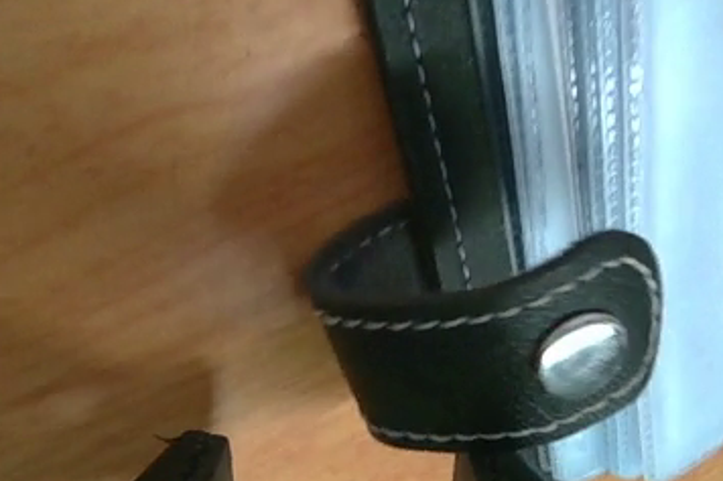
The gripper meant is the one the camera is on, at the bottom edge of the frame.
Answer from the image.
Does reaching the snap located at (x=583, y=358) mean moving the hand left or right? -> right
